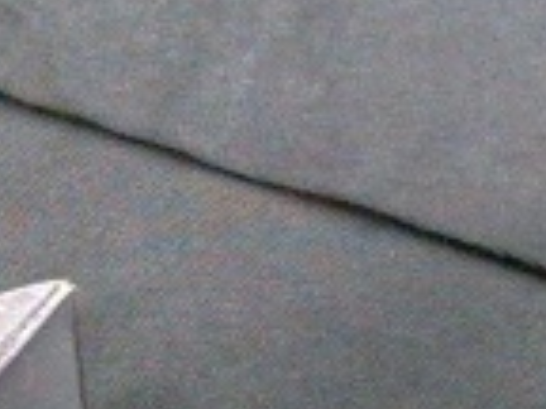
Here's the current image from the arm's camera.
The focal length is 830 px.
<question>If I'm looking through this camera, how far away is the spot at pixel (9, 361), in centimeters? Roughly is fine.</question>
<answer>Approximately 8cm</answer>
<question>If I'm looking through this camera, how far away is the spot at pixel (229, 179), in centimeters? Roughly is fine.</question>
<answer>Approximately 11cm</answer>
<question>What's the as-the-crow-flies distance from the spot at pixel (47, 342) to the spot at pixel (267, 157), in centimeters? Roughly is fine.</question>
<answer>Approximately 4cm</answer>
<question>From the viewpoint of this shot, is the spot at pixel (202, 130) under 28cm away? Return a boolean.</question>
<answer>True</answer>
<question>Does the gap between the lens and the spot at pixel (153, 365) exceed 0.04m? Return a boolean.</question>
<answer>True</answer>
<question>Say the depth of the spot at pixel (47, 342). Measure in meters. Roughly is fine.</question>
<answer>Approximately 0.08m</answer>
